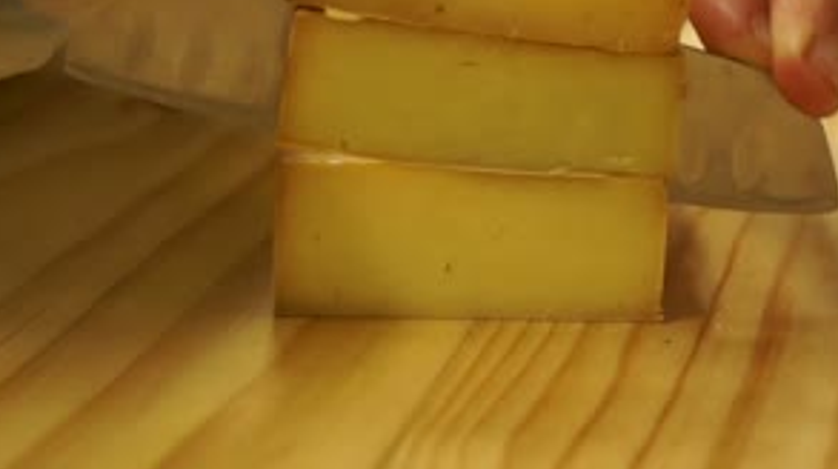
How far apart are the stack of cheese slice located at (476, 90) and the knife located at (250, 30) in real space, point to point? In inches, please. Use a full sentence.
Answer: The stack of cheese slice located at (476, 90) and the knife located at (250, 30) are 2.5 inches apart.
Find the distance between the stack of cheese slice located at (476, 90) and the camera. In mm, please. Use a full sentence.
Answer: In camera coordinates, the stack of cheese slice located at (476, 90) has a depth of 569 millimetres.
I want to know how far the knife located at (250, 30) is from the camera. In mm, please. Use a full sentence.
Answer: The camera is separated from the knife located at (250, 30) by 607 millimetres.
